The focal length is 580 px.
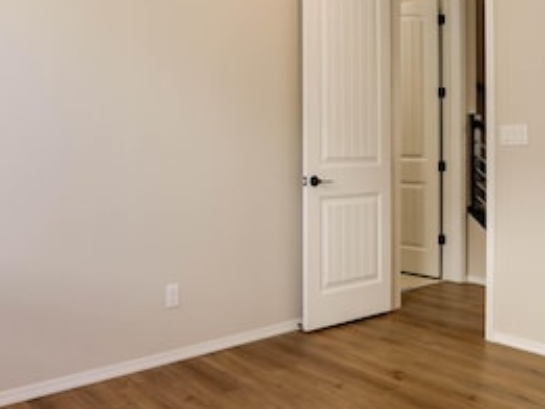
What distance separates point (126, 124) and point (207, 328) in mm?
1231

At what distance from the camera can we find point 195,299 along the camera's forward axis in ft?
10.7

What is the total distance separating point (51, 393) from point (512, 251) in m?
2.57

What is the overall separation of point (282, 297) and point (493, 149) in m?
1.56

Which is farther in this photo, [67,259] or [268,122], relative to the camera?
[268,122]

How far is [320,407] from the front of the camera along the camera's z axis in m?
2.62

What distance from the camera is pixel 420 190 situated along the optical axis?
201 inches

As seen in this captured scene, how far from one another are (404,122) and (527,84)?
203cm

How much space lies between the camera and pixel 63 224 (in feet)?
9.17

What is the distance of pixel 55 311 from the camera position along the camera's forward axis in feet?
9.20

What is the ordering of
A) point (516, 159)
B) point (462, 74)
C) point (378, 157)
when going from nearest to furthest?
point (516, 159) < point (378, 157) < point (462, 74)

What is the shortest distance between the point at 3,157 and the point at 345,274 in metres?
2.14

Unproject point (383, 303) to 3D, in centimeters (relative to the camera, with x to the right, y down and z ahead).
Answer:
(77, 67, 401)

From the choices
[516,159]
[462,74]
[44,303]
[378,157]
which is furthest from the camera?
[462,74]

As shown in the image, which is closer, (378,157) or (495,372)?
(495,372)

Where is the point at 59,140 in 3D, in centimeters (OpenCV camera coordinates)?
(-99, -31, 275)

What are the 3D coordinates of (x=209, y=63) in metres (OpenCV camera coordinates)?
(-0.35, -0.79, 3.22)

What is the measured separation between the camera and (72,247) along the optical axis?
9.28 feet

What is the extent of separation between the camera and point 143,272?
3065mm

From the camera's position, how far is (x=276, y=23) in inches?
138

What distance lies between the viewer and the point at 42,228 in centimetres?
273

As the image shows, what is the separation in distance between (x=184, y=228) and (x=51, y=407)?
3.47 feet

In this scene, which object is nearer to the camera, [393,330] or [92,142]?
[92,142]
